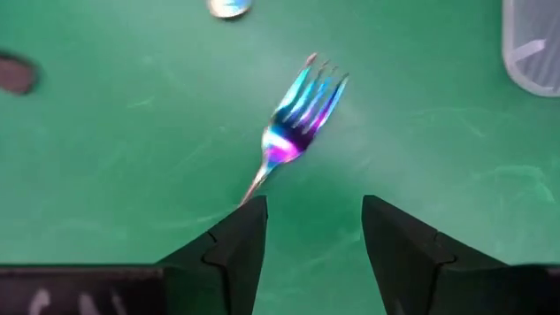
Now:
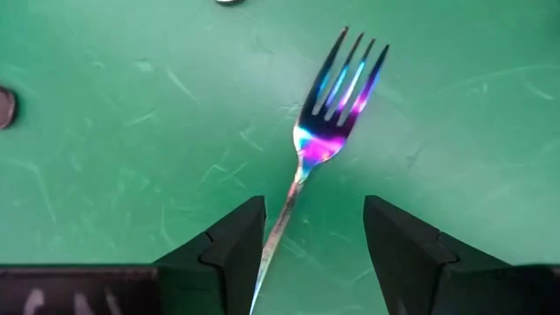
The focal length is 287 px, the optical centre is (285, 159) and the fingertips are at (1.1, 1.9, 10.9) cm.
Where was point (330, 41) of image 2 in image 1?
[302, 63]
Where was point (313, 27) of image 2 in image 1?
[290, 50]
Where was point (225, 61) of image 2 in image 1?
[215, 67]
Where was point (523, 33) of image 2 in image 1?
[462, 80]
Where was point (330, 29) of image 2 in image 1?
[303, 53]
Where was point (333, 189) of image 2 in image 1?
[292, 188]
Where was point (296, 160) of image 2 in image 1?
[261, 158]
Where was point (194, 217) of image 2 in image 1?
[166, 197]
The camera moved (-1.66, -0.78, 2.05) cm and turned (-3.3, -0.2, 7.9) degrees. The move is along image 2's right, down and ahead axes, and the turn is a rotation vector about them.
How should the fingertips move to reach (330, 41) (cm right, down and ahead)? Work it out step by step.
Same point in image 1: (302, 63)
Lens distortion: small
Without the rotation = (302, 63) rotated by (3.3, 0.2, -7.9) degrees = (289, 43)
Parallax in x = 289 - 330 = -41 px
Pixels from centre = 289 - 285 = 4 px
Depth = (focal length · move right - pixels from centre · move ahead) / parallax = (287 · (-1.66) - 4 · 2.05) / (-41) = (-476.42 - 8.2) / (-41) = -484.62 / (-41) = 11.8 cm
Right of the camera = (x - centre x) · depth / focal length = (330 - 285) · 11.8 / 287 = 1.9 cm
Down from the camera = (y - centre y) · depth / focal length = (41 - 159) · 11.8 / 287 = -4.9 cm
From the fingertips = (right, down, depth) - fingertips = (1.9, -4.9, 11.8) - (1.1, 1.9, 10.9) = (0.8, -6.8, 0.9) cm
Between the fingers? no
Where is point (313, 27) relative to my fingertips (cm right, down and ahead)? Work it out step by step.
Same point in image 1: (290, 50)
Lens distortion: small
Without the rotation = (290, 50) rotated by (3.3, 0.2, -7.9) degrees = (275, 31)
Parallax in x = 275 - 313 = -38 px
Pixels from centre = 275 - 285 = -10 px
Depth = (focal length · move right - pixels from centre · move ahead) / parallax = (287 · (-1.66) - (-10) · 2.05) / (-38) = (-476.42 - (-20.5)) / (-38) = -455.92 / (-38) = 12.0 cm
Right of the camera = (x - centre x) · depth / focal length = (313 - 285) · 12.0 / 287 = 1.2 cm
Down from the camera = (y - centre y) · depth / focal length = (27 - 159) · 12.0 / 287 = -5.5 cm
From the fingertips = (right, down, depth) - fingertips = (1.2, -5.5, 12.0) - (1.1, 1.9, 10.9) = (0.1, -7.4, 1.1) cm
Between the fingers? no
